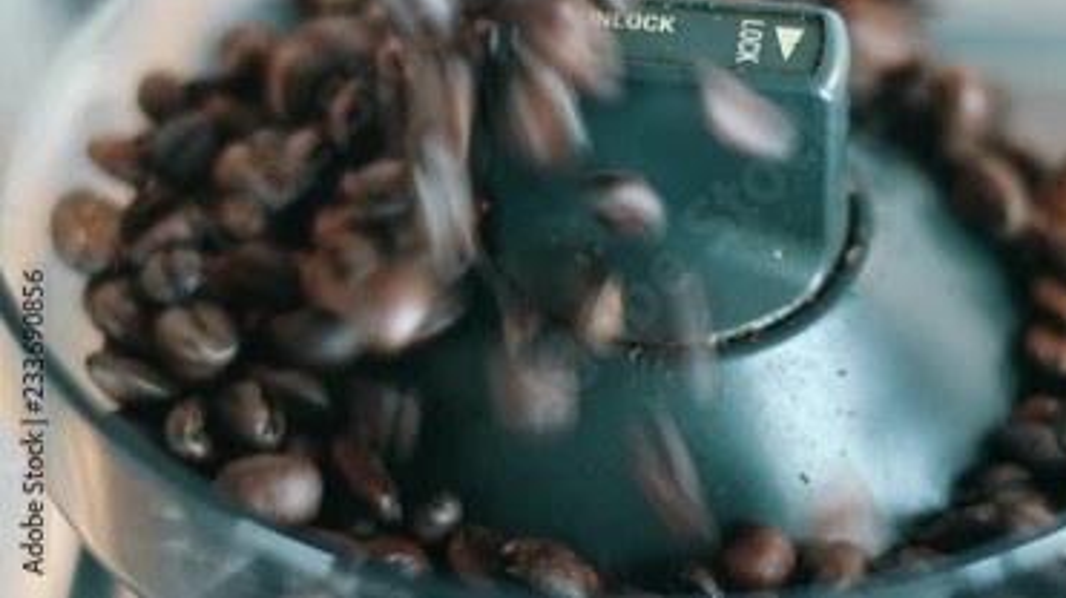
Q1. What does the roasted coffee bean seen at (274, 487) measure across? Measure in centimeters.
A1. 0.7cm

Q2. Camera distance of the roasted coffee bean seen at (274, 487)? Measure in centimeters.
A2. 32.9cm

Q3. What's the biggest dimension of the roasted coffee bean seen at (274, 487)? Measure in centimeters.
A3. 1.1cm

